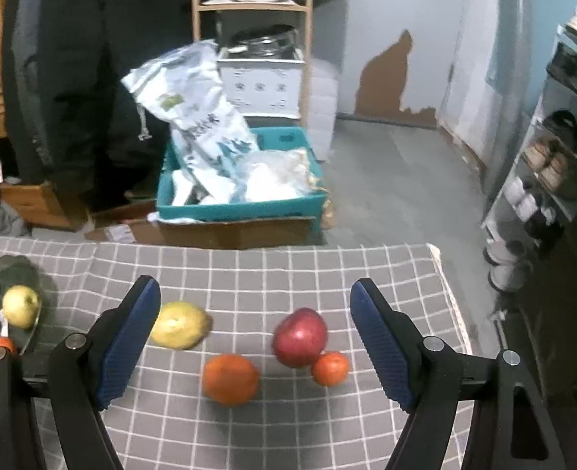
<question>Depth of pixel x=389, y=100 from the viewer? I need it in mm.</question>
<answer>around 1547 mm</answer>
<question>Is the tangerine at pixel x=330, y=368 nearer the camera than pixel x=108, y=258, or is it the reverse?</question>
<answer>the tangerine at pixel x=330, y=368</answer>
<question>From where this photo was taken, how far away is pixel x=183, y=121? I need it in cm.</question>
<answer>around 53 cm</answer>
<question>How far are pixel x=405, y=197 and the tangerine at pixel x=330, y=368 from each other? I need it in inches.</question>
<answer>around 40 in</answer>
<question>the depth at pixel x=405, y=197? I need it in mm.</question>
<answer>around 1193 mm</answer>
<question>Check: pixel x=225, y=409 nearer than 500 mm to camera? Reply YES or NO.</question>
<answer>YES</answer>
